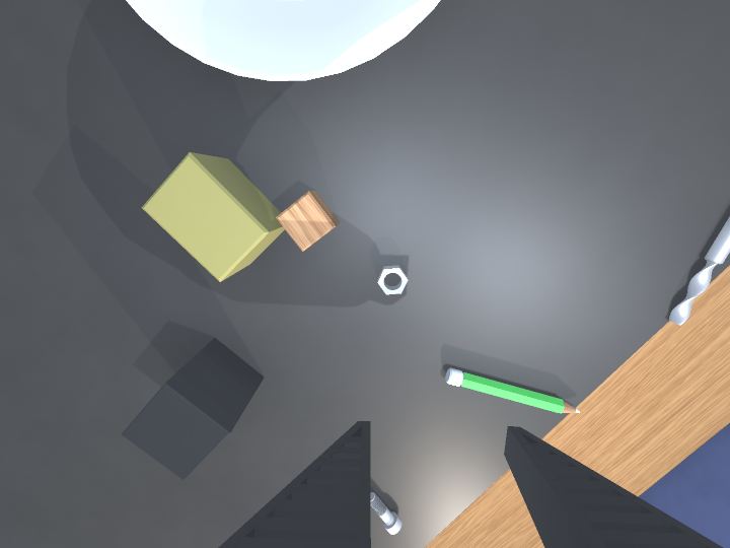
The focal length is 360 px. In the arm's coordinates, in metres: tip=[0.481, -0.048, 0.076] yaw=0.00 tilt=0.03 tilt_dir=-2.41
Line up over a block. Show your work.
Block: pixel (195, 409)
Where the gripper would land: (412, 327)
Gap right in the picture ≈ -0.116 m
Gap up in the picture ≈ -0.026 m
Picture right, in the arm's axes = (cos(yaw), sin(yaw)) = (cos(0.00), sin(0.00)) = (1.000, 0.000)
Picture up, in the arm's axes = (-sin(yaw), cos(yaw)) = (0.000, 1.000)
Move = gap right × picture right + gap up × picture up = -0.116 × (1.000, 0.000) + (-0.026) × (0.000, 1.000) = (-0.116, -0.026) m
Goal = tip + move = (0.481, -0.048) + (-0.116, -0.026) = (0.365, -0.074) m
Length of the move = √((-0.116)² + (-0.026)²) = 0.119 m
Lined up to begin with (within 0.02 m)? 0.119 ≥ 0.02, so no
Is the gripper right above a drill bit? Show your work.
Drill bit: pixel (704, 275)
Where the gripper would land: (412, 327)
Gap right in the picture ≈ 0.168 m
Gap up in the picture ≈ 0.042 m
Picture right, in the arm's axes = (cos(yaw), sin(yaw)) = (cos(0.00), sin(0.00)) = (1.000, 0.000)
Picture up, in the arm's axes = (-sin(yaw), cos(yaw)) = (0.000, 1.000)
Move = gap right × picture right + gap up × picture up = 0.168 × (1.000, 0.000) + 0.042 × (0.000, 1.000) = (0.168, 0.042) m
Goal = tip + move = (0.481, -0.048) + (0.168, 0.042) = (0.649, -0.006) m
Length of the move = √(0.168² + 0.042²) = 0.173 m
Lined up (within 0.02 m)? 0.173 ≥ 0.02, so no
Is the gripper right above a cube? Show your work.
Cube: pixel (307, 219)
Where the gripper would land: (412, 327)
Gap right in the picture ≈ -0.063 m
Gap up in the picture ≈ 0.070 m
Picture right, in the arm's axes = (cos(yaw), sin(yaw)) = (cos(0.00), sin(0.00)) = (1.000, 0.000)
Picture up, in the arm's axes = (-sin(yaw), cos(yaw)) = (0.000, 1.000)
Move = gap right × picture right + gap up × picture up = -0.063 × (1.000, 0.000) + 0.070 × (0.000, 1.000) = (-0.063, 0.070) m
Goal = tip + move = (0.481, -0.048) + (-0.063, 0.070) = (0.418, 0.022) m
Length of the move = √((-0.063)² + 0.070²) = 0.094 m
Lined up (within 0.02 m)? 0.094 ≥ 0.02, so no
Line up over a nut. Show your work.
Nut: pixel (392, 288)
Where the gripper would land: (412, 327)
Gap right in the picture ≈ -0.014 m
Gap up in the picture ≈ 0.027 m
Picture right, in the arm's axes = (cos(yaw), sin(yaw)) = (cos(0.00), sin(0.00)) = (1.000, 0.000)
Picture up, in the arm's axes = (-sin(yaw), cos(yaw)) = (0.000, 1.000)
Move = gap right × picture right + gap up × picture up = -0.014 × (1.000, 0.000) + 0.027 × (0.000, 1.000) = (-0.014, 0.027) m
Goal = tip + move = (0.481, -0.048) + (-0.014, 0.027) = (0.467, -0.021) m
Length of the move = √((-0.014)² + 0.027²) = 0.030 m
Lined up to begin with (within 0.02 m)? 0.030 ≥ 0.02, so no
